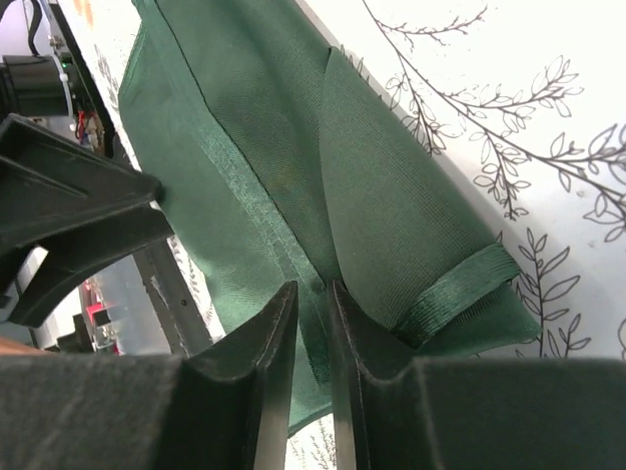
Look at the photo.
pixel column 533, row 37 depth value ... 3 inches
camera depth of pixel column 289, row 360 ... 4 inches
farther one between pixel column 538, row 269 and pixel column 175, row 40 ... pixel column 175, row 40
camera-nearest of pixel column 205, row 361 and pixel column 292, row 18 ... pixel column 205, row 361
